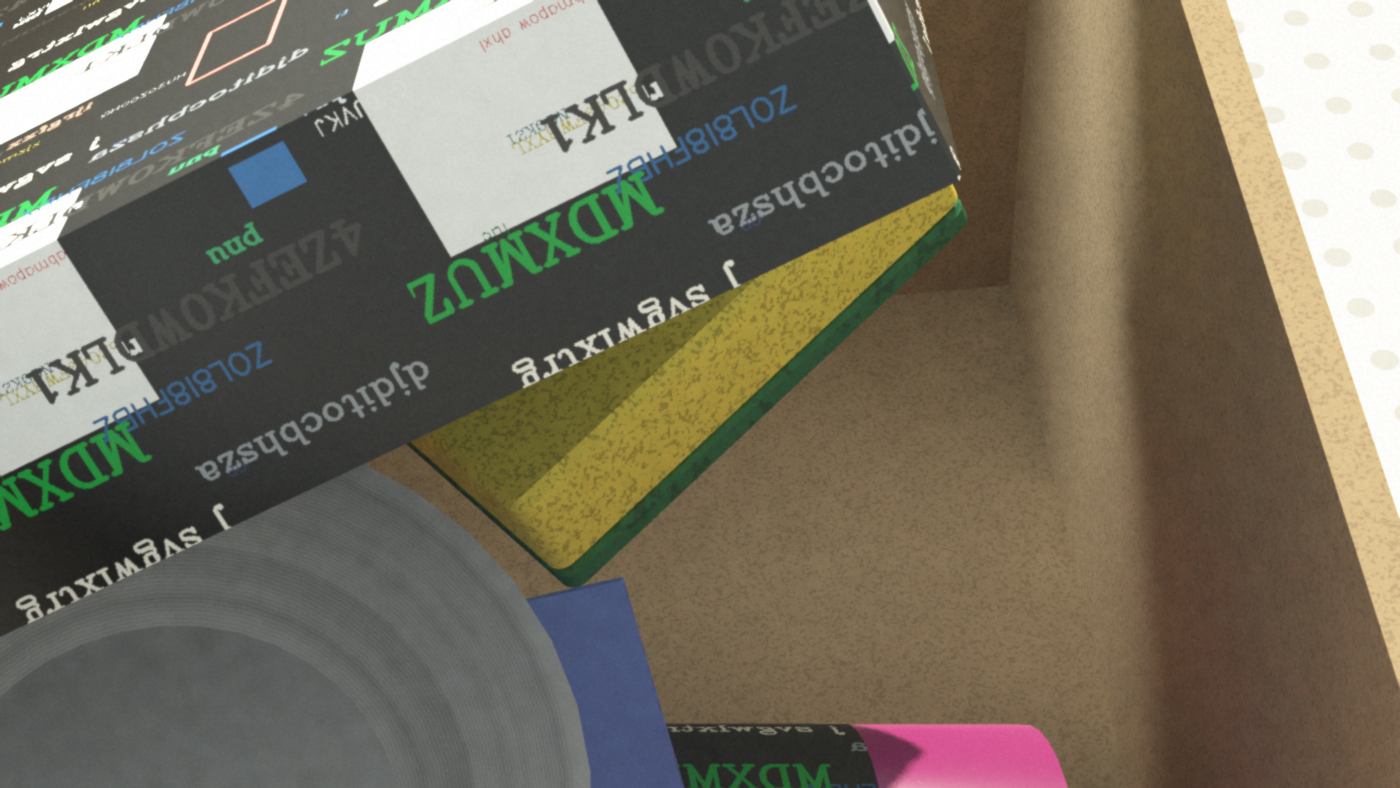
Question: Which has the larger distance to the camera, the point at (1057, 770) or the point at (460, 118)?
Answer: the point at (1057, 770)

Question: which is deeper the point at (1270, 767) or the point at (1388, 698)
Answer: the point at (1270, 767)

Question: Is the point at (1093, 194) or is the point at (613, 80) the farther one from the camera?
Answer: the point at (1093, 194)

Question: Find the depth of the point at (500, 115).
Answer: approx. 43.5cm

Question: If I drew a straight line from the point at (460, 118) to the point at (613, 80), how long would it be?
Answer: approx. 2.3cm

